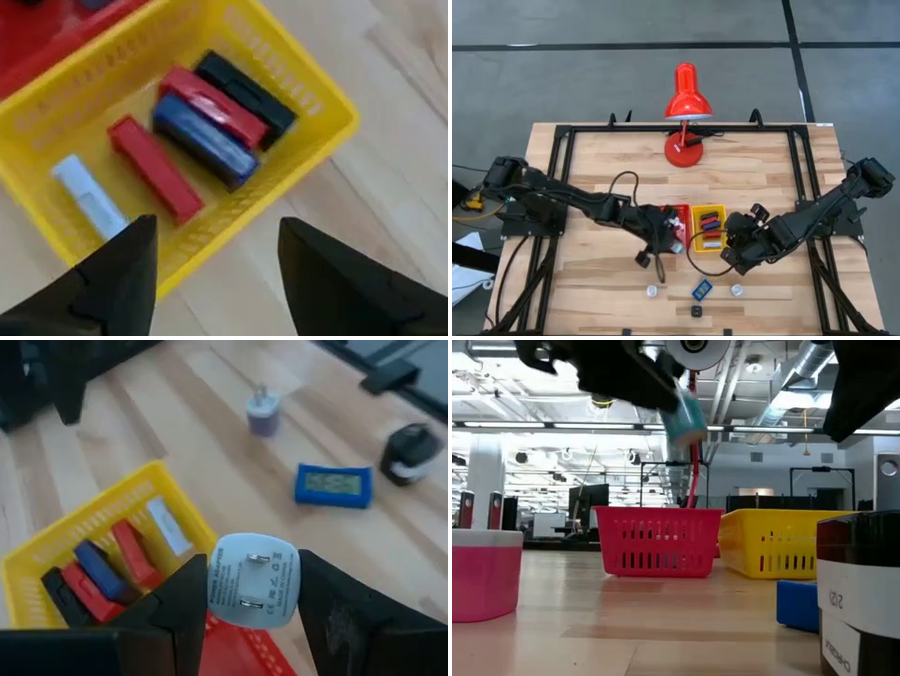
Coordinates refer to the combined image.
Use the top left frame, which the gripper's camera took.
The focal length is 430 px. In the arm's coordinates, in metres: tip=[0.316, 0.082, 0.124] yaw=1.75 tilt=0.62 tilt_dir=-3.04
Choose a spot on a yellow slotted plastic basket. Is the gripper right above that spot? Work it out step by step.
Yellow slotted plastic basket: pixel (310, 131)
Where the gripper would land: (194, 250)
Offset right in the image: about 0.067 m
Offset up in the image: about 0.064 m
Image right, in the arm's axes = (cos(yaw), sin(yaw)) = (cos(1.75), sin(1.75)) = (-0.178, 0.984)
Image up, in the arm's axes = (-sin(yaw), cos(yaw)) = (-0.984, -0.178)
Move = offset right * image right + offset up * image up = 0.067 * (-0.178, 0.984) + 0.064 * (-0.984, -0.178) = (-0.075, 0.055) m
Goal = tip + move = (0.316, 0.082) + (-0.075, 0.055) = (0.241, 0.137) m
Distance to move = sqrt((-0.075)^2 + 0.055^2) = 0.093 m
Lined up (within 0.02 m)? 0.093 >= 0.02, so no
